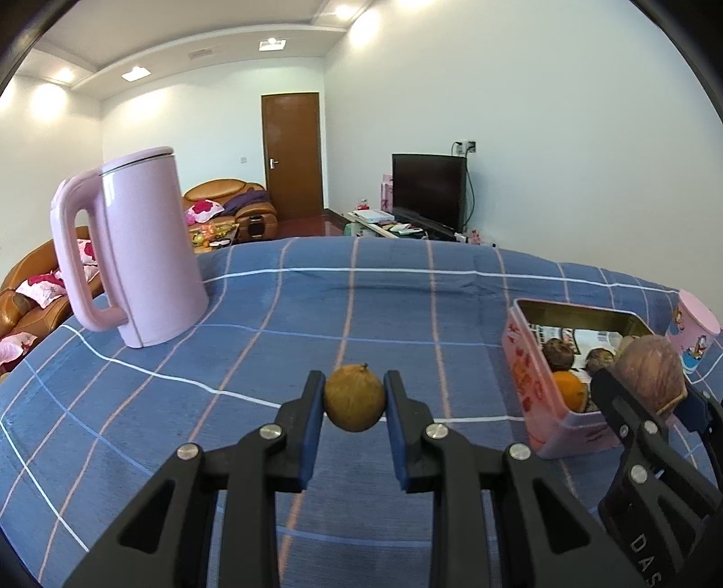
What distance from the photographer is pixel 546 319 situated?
9.77 inches

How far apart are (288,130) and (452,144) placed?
3031mm

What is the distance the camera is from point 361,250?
1.074 feet

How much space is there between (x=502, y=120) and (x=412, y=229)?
0.93 m

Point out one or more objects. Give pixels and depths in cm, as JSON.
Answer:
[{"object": "table", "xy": [271, 326], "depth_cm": 29.0}, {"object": "pink kettle", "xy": [136, 253], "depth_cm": 21.9}, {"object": "small brownish-yellow round fruit", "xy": [355, 398], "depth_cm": 10.5}]

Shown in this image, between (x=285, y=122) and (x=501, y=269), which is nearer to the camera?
(x=501, y=269)

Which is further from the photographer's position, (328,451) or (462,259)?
(462,259)

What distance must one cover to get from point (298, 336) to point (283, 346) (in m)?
0.02

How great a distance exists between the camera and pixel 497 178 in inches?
48.51

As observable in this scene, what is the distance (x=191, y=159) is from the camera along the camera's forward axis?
3.07m

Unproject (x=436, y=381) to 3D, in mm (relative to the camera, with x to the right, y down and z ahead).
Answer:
(69, 60, 219)

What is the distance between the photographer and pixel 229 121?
3043mm

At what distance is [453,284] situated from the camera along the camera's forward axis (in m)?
0.29

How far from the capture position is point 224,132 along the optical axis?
3095 mm

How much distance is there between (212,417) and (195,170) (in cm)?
426.1

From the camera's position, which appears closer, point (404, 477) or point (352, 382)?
point (404, 477)

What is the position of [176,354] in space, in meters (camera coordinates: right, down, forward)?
(-0.187, 0.048, 0.246)

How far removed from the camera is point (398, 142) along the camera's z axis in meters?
2.01
